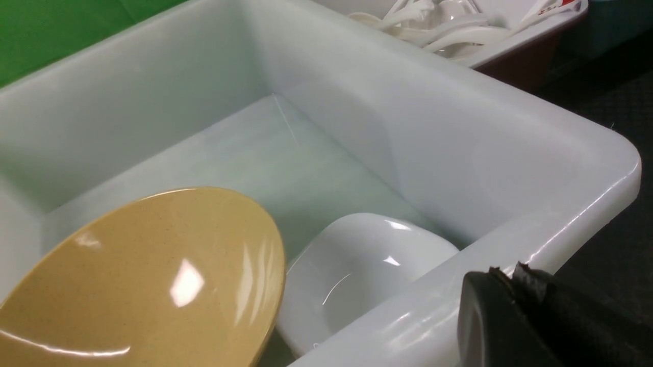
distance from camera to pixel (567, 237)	190 millimeters
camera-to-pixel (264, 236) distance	328 millimeters
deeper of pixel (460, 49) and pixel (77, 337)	pixel (460, 49)
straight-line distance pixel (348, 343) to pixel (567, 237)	99 millimeters
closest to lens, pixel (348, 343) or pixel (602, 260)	pixel (348, 343)
